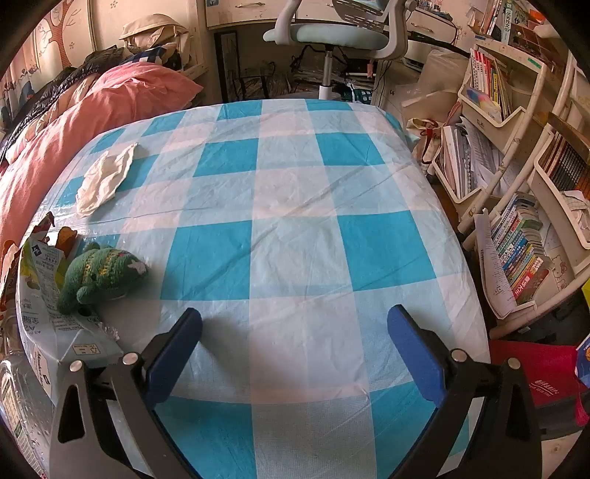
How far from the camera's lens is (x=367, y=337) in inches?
4.10

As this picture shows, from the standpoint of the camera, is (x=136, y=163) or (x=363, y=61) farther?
(x=363, y=61)

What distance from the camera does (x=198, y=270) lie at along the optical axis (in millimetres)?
126

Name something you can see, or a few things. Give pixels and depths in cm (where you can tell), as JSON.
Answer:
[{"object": "flat tissue", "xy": [107, 179], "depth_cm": 17.0}, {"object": "tabletop", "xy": [295, 177], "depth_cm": 17.1}, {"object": "printed packet", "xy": [41, 280]}, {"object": "green plush toy", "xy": [100, 273], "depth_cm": 9.6}]

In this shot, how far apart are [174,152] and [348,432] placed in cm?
26.7

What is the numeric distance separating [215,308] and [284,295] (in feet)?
0.125

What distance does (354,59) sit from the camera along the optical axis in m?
1.065

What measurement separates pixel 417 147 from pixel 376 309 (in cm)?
87.4

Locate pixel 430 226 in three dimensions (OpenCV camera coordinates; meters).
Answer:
(0.098, -0.015, 0.143)

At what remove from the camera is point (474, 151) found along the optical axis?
527 mm

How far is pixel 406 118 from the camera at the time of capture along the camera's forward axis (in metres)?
0.666

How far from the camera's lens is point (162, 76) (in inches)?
17.15

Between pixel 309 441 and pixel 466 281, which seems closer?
pixel 309 441

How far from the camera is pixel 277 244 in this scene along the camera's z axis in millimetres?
136

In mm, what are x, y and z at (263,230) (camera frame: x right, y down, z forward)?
(-20, -11, 142)

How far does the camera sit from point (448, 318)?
0.346 feet

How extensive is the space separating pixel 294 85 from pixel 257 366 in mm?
1425

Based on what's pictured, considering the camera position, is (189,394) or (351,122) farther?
(351,122)
